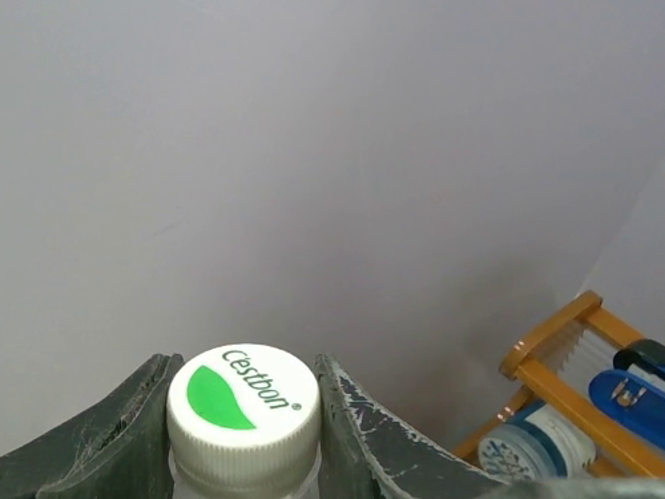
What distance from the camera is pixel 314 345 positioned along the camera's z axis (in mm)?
400

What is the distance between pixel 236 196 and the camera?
0.278m

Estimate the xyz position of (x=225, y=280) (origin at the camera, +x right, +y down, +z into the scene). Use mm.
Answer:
(-59, 17, 310)

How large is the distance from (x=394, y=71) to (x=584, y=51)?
14.4 centimetres

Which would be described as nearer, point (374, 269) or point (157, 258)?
point (157, 258)

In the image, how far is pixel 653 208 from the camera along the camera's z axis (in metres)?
0.507

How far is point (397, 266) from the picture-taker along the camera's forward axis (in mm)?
395

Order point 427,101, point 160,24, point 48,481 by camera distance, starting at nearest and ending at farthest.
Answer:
point 48,481 < point 160,24 < point 427,101

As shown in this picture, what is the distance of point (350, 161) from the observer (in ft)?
1.007

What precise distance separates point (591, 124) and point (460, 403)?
0.322 m

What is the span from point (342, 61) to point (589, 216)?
0.316m

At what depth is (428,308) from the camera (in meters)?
0.457

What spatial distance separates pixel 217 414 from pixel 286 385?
1.6 cm

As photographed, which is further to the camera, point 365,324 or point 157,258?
point 365,324

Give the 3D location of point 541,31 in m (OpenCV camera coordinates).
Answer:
(0.114, -0.119, 0.329)

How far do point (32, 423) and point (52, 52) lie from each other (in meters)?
0.204

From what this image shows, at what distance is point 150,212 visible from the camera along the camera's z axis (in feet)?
0.836

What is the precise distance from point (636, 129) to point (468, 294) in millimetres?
171

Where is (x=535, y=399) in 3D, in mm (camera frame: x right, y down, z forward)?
(173, 130, 505)

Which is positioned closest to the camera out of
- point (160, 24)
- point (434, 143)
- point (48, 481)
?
point (48, 481)

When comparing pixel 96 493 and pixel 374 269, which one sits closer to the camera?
pixel 96 493

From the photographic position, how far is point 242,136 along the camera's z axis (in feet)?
0.847

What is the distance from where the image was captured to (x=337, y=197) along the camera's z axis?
0.318 meters
